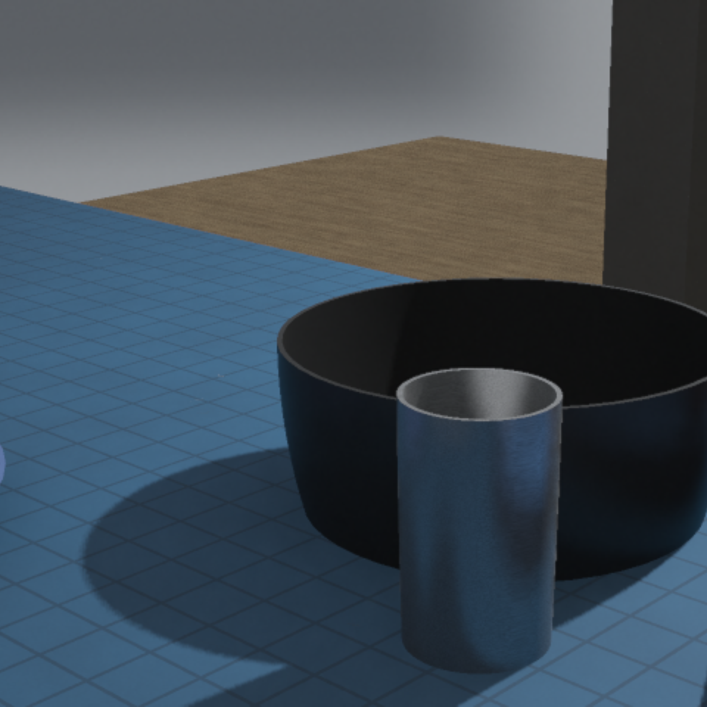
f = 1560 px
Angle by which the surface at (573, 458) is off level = 86 deg
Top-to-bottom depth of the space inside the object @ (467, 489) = 6 cm
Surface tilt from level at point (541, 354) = 83 deg
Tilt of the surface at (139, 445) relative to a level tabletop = 0 deg
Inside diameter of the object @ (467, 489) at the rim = 4 cm
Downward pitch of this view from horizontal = 17 deg
